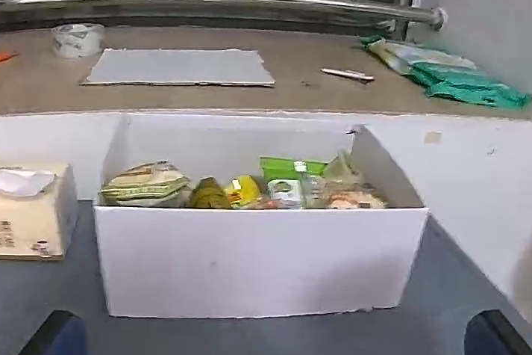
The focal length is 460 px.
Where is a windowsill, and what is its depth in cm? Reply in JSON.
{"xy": [27, 93], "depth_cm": 54.7}
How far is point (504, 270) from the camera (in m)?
0.89
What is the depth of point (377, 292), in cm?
43.1
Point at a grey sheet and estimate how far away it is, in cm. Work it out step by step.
Position in the image: (180, 69)
Endpoints: (93, 66), (266, 68)
Size in the image = √((266 - 93)² + (68 - 66)²) = 173 px
Physical size ≈ 27.4 cm
Distance = focal length × physical size / size in the image = 460 × 27.4 / 173 = 72.9 cm
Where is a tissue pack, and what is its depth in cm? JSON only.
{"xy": [7, 214], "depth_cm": 40.1}
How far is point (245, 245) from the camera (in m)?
0.37
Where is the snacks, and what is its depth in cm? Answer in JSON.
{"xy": [243, 189], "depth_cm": 48.5}
